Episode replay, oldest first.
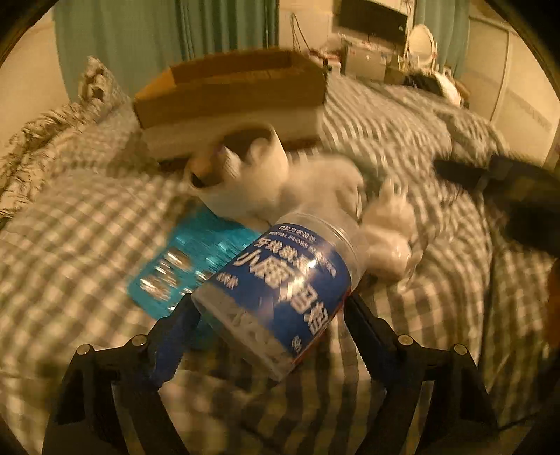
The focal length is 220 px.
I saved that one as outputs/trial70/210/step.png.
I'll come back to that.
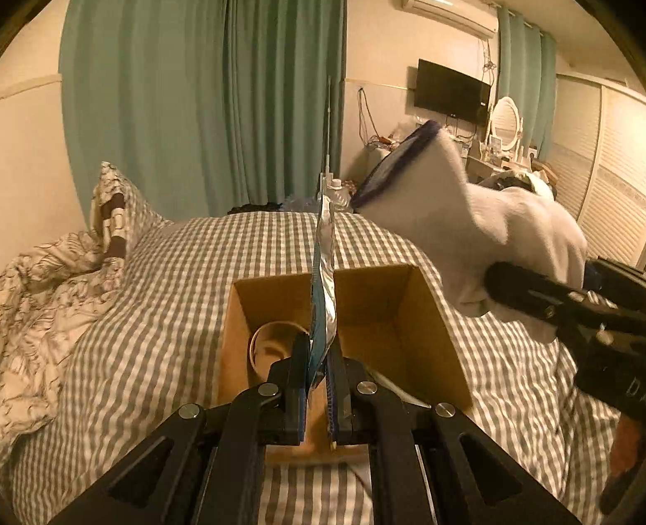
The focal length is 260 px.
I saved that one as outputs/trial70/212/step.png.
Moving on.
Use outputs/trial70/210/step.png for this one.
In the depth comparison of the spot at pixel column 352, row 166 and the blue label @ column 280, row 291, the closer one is the blue label @ column 280, row 291.
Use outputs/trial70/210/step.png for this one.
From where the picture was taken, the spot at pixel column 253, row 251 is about 90 mm away.
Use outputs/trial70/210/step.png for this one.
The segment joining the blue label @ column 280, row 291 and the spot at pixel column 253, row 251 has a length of 22 mm.
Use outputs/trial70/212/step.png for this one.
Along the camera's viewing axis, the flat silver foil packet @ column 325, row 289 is 97 mm out.
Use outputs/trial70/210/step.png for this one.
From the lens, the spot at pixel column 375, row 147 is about 246 mm away.
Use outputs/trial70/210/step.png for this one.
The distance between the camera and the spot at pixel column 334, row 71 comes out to 1313 mm.
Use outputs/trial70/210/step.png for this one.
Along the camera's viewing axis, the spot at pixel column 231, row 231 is 160 mm out.
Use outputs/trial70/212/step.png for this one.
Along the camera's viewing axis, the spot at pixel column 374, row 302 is 324 mm out.
